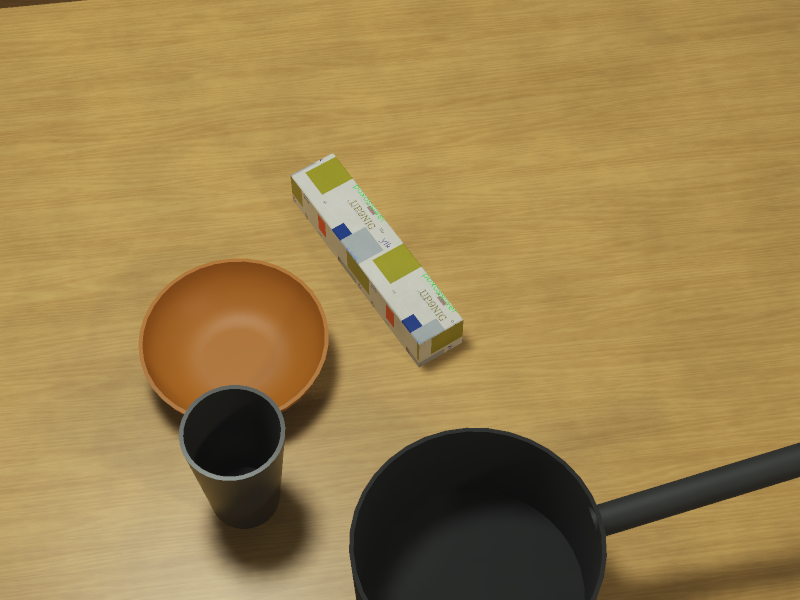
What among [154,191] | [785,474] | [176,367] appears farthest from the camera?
[154,191]

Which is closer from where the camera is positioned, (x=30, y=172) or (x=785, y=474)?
(x=785, y=474)

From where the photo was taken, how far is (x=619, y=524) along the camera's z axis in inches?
41.86

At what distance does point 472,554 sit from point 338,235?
0.896ft

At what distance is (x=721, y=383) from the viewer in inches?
48.10

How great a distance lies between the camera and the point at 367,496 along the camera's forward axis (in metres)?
1.078

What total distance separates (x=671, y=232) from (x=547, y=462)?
0.283m

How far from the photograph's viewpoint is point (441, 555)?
3.760 feet

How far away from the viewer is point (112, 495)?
3.855 ft

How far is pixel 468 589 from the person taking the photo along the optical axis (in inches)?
44.59

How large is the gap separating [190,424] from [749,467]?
378mm

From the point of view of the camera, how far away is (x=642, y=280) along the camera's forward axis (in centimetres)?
126.9

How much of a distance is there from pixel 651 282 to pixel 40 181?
1.661ft

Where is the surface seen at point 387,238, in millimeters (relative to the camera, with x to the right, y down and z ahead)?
(-10, -48, 1247)

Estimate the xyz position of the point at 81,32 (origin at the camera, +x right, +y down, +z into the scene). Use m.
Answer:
(-0.279, -0.235, 1.402)

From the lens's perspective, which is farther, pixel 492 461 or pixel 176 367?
pixel 176 367

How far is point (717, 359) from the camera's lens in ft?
4.043

